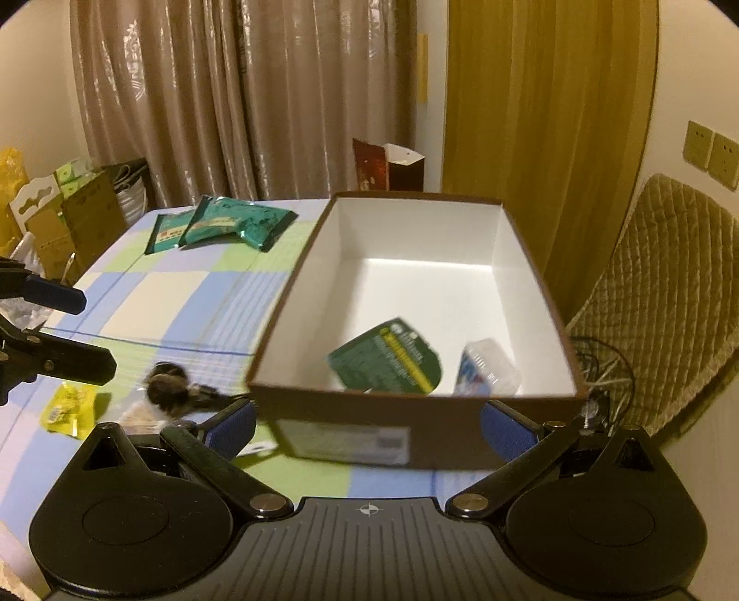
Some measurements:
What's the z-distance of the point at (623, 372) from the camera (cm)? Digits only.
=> 58.3
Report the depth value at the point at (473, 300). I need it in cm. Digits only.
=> 46.5
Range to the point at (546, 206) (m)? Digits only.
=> 0.698
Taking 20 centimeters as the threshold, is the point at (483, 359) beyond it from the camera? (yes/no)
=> Yes.
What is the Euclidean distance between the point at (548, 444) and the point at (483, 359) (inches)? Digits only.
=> 8.2
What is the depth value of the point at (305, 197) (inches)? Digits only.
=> 63.7
